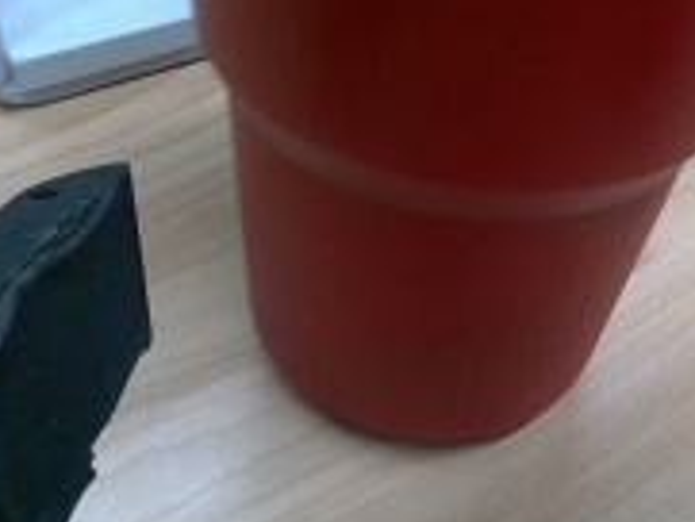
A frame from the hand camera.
[request] Depth of the point at (562,470) from the viewer in cm? Roughly is fine.
[reply] Approx. 16 centimetres
[request] Depth of the point at (451,105) from the viewer in cm? Roughly is fine.
[reply] Approx. 9 centimetres
[request] Depth of the point at (259,86) from the viewer in cm? Roughly is fine.
[reply] Approx. 11 centimetres
[request] Depth of the point at (359,71) from the viewer in cm? Roughly is fine.
[reply] Approx. 10 centimetres
